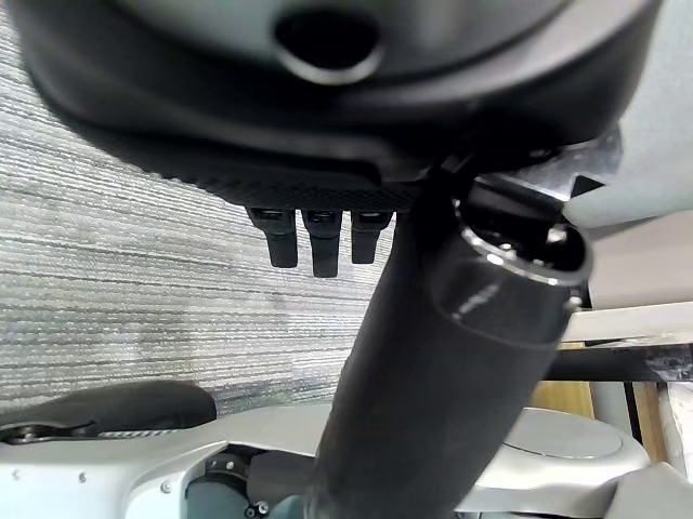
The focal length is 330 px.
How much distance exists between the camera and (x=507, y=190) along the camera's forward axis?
5.6cm

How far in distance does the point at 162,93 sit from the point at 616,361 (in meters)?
0.28

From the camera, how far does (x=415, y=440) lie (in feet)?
0.23

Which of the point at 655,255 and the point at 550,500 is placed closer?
the point at 550,500

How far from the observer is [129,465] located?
0.15 meters

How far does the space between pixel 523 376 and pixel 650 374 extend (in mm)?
217

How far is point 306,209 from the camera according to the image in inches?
2.97

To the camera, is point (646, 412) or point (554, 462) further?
point (646, 412)

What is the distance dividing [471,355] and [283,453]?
128 mm

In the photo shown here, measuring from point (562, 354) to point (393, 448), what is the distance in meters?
0.22

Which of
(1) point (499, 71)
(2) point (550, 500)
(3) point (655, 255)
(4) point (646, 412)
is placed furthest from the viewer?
(3) point (655, 255)

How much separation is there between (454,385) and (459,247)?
0.087 ft

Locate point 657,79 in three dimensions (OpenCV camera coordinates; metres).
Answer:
(0.349, -0.229, 0.380)

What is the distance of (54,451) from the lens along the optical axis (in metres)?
0.17

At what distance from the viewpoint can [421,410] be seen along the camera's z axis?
0.07m

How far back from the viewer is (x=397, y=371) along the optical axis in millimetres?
66

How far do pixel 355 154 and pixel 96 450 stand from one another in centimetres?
20.6

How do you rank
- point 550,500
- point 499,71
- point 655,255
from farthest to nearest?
point 655,255 > point 550,500 > point 499,71

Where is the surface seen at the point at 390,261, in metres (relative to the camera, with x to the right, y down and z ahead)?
(0.006, -0.003, 0.070)

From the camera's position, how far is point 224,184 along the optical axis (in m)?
0.06

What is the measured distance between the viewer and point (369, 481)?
0.262ft

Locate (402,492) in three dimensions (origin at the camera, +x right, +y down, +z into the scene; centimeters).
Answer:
(1.0, 5.2, 7.8)
